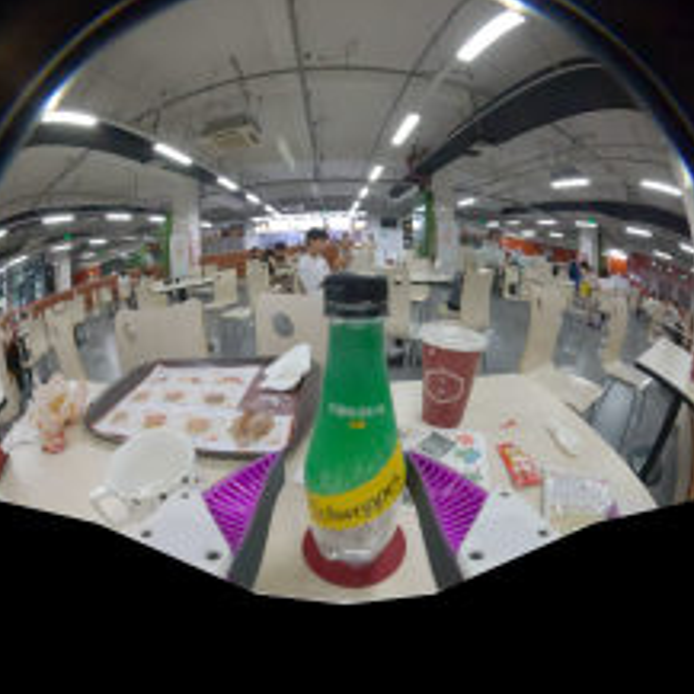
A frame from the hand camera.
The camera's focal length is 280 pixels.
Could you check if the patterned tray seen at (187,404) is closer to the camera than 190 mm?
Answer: No
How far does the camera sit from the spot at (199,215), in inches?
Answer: Roughly 235.9 in
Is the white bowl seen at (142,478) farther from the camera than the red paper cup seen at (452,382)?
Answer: No
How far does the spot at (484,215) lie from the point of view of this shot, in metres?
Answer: Roughly 6.565 m
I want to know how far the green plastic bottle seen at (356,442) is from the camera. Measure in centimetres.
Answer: Roughly 11.1 cm
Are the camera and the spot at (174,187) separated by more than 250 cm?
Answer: Yes
